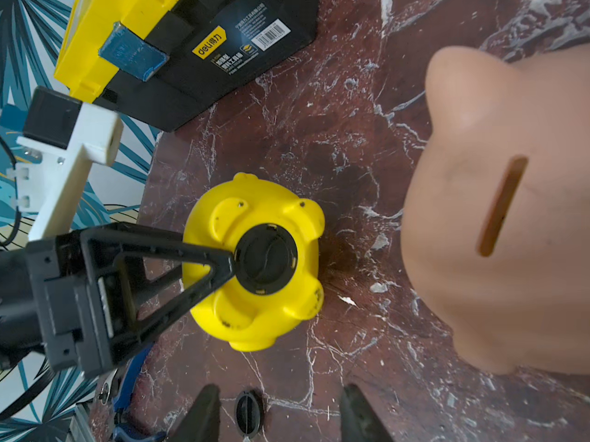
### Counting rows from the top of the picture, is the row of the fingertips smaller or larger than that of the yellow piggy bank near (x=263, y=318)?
larger

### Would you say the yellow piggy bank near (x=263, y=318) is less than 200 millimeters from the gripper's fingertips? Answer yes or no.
yes

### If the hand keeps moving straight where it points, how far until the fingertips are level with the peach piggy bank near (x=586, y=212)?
18 millimeters

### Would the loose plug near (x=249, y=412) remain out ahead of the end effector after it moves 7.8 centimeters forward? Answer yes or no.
yes

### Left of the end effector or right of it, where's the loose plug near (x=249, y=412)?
left

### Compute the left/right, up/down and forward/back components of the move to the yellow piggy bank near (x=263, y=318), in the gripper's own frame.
left: 10 millimeters, down: 54 millimeters and forward: 92 millimeters

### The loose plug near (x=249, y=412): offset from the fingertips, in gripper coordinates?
left: 27 millimeters, down: 186 millimeters and forward: 121 millimeters

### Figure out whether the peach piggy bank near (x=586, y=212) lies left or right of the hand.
right

